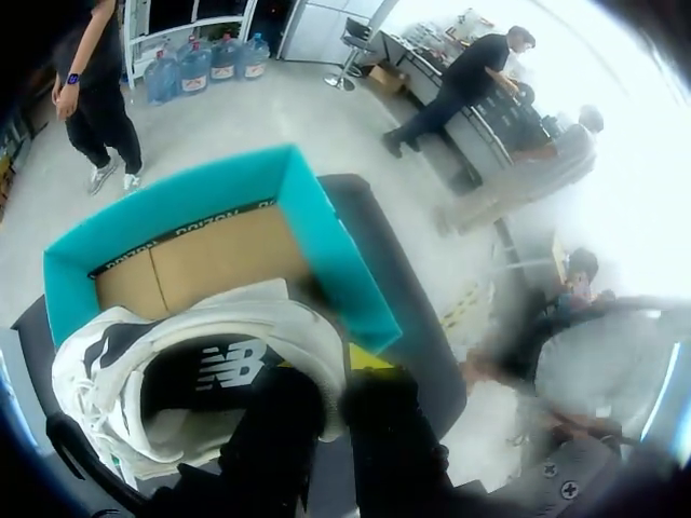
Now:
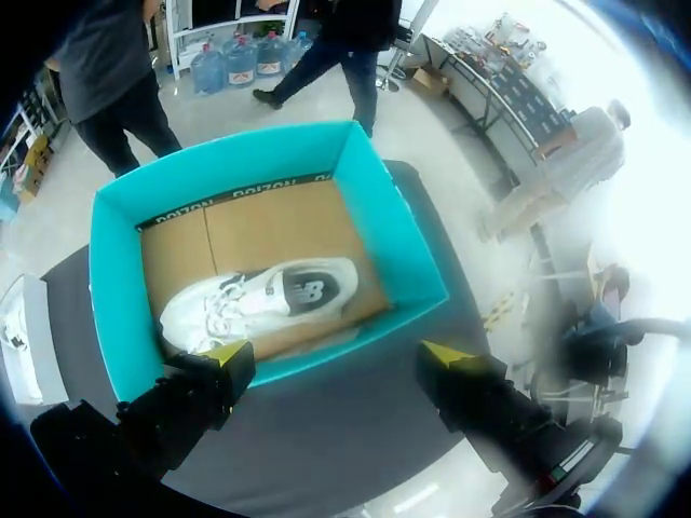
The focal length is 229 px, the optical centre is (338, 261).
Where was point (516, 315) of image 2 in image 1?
[482, 306]
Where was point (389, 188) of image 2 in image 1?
[331, 219]
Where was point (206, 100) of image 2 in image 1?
[159, 110]
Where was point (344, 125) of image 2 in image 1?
[283, 152]
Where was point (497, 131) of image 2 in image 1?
[455, 124]
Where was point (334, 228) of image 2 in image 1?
[280, 258]
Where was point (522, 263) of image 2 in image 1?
[484, 254]
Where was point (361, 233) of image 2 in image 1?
[308, 261]
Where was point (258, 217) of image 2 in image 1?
[203, 253]
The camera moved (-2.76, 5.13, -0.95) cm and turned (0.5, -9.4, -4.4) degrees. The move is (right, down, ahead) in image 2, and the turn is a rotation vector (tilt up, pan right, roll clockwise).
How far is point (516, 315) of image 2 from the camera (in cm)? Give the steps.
Match in image 1: (482, 306)
Lens distortion: too large to triangulate
Estimated depth ≈ 151.8 cm
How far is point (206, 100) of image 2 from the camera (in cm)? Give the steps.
Match in image 1: (159, 110)
Lens distortion: too large to triangulate
Estimated depth ≈ 135.7 cm
